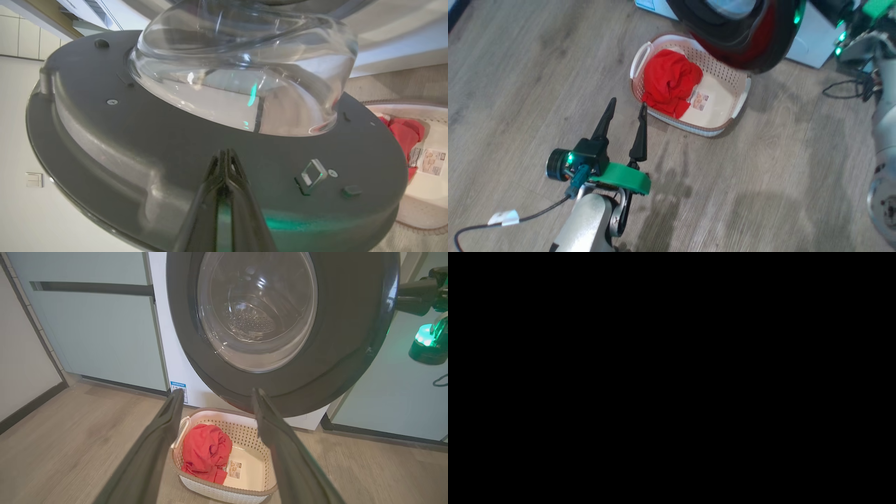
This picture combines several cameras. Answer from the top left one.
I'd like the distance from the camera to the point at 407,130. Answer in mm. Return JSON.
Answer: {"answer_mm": 361}
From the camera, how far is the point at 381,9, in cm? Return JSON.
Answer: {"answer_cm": 25.1}
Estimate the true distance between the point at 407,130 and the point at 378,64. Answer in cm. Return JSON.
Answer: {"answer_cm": 19.8}
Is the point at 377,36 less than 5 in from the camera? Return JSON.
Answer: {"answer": false}
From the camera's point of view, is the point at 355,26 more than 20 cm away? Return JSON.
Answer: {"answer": true}
